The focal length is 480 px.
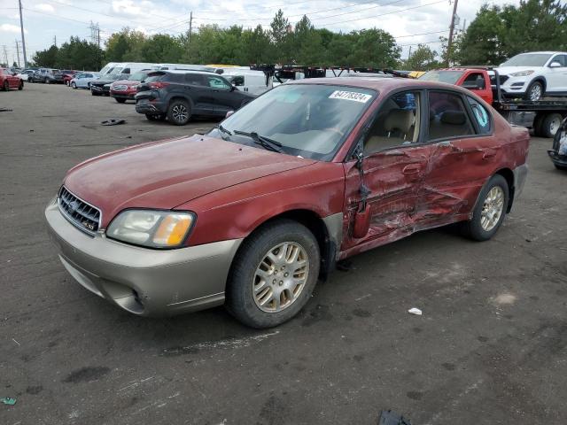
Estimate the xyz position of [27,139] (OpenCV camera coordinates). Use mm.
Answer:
(-5890, -1678, 11086)

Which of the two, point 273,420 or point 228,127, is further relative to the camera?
point 228,127

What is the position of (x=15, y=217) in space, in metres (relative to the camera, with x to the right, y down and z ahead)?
(-2.96, 0.05, 5.33)

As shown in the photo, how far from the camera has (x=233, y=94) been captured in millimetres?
16375

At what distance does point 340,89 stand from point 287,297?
5.96ft

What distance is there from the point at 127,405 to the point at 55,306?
4.20 feet

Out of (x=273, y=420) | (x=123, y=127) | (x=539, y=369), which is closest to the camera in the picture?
(x=273, y=420)

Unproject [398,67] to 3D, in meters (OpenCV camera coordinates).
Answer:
(17.45, -22.04, 73.44)

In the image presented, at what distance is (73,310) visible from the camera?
3387 millimetres

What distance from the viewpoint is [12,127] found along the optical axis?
13125 millimetres

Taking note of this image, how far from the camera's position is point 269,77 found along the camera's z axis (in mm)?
22391

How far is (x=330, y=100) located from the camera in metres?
3.97

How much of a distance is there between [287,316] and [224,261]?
74cm

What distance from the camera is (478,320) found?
354 cm

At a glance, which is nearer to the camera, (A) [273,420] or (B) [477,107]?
(A) [273,420]

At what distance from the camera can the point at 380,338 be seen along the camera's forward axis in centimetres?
322

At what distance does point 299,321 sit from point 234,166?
118 centimetres

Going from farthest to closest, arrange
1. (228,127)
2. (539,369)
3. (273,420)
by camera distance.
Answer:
(228,127)
(539,369)
(273,420)

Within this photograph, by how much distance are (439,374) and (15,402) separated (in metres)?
2.34

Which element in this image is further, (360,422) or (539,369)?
(539,369)

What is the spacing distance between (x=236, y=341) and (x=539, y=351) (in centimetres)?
198

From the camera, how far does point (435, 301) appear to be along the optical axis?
3797 mm

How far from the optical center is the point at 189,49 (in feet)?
251
